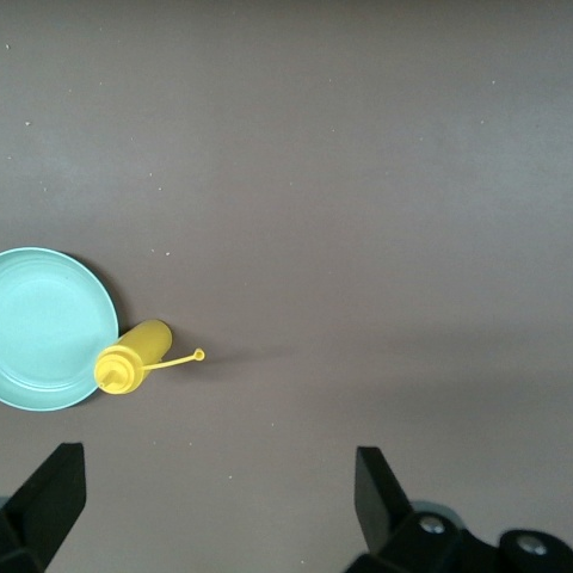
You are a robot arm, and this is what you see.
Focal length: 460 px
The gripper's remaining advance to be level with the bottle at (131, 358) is 262 millimetres.
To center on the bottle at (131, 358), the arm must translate left.
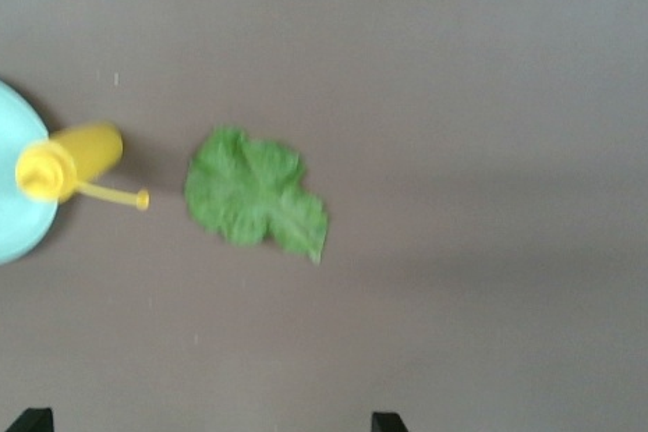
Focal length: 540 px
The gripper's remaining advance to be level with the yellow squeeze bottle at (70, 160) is 263 millimetres.
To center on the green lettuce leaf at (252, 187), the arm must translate right.
